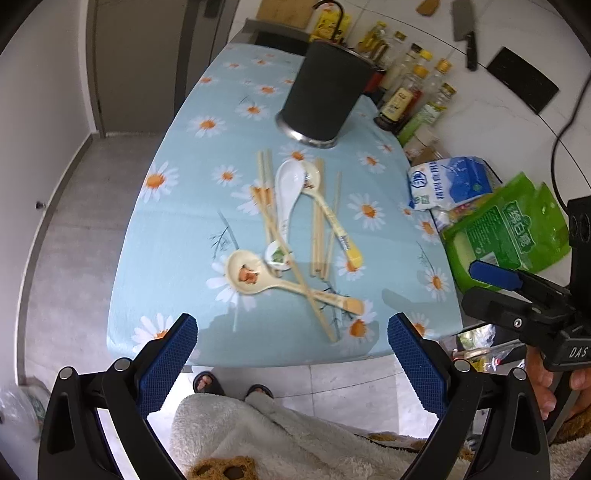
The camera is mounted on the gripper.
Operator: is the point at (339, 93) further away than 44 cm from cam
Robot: no
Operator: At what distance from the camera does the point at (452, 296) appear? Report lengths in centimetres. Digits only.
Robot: 31.8
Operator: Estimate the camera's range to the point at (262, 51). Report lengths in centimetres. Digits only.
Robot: 58.6
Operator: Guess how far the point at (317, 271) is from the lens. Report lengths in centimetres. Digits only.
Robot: 25.6
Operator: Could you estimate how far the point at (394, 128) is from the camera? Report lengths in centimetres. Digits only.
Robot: 51.5
